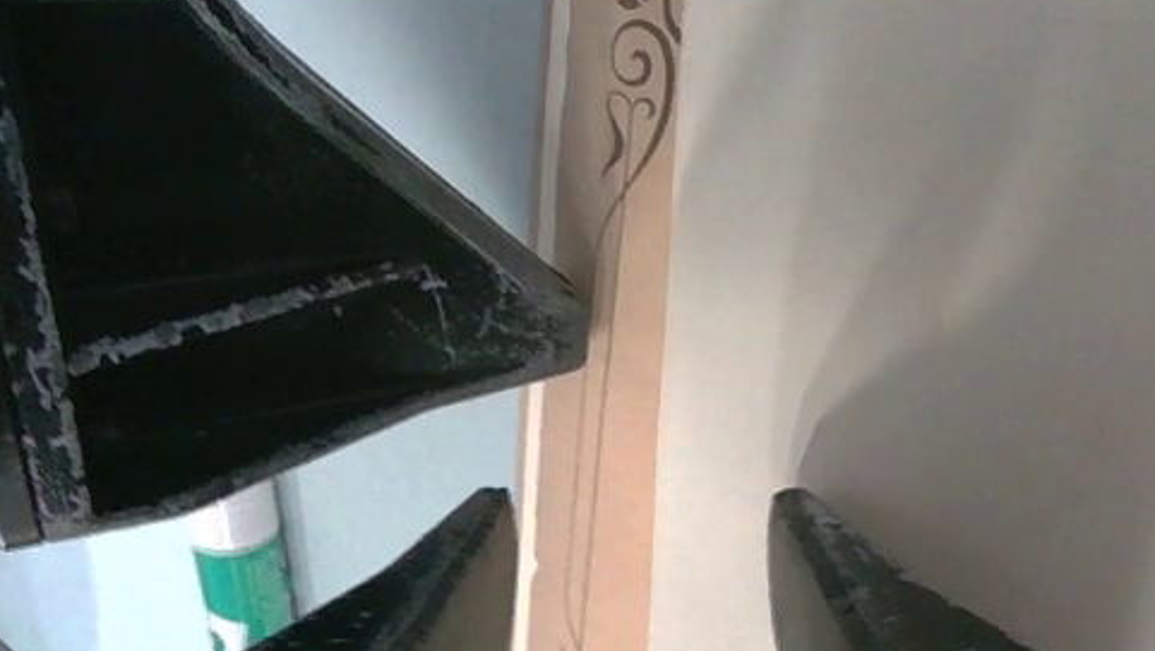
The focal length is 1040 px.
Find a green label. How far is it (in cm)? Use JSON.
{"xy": [248, 604], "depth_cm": 23.9}
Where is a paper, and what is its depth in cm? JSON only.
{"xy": [1153, 234], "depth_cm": 12.1}
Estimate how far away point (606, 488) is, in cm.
18.4
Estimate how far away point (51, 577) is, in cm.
33.0
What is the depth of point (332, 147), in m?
0.13
